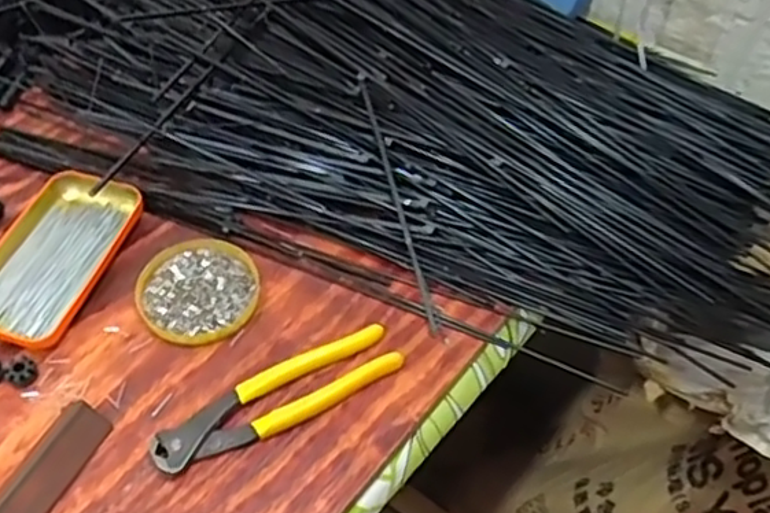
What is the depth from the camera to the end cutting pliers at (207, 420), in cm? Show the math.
Opposite edges: (158, 469), (380, 324)
True size parallel to the image plane ≈ 16.8 cm
Apparent size = √((380 - 158)² + (469 - 324)²) = 265 px
Focal length ≈ 780 px
Distance from the camera = focal length · true size / apparent size = 780 · 16.8 / 265 = 49.4 cm
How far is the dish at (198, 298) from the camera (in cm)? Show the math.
Opposite edges: (134, 289), (261, 289)
True size parallel to the image plane ≈ 8.9 cm
Apparent size = 261 - 134 = 127 px
Distance from the camera = focal length · true size / apparent size = 780 · 8.9 / 127 = 54.7 cm
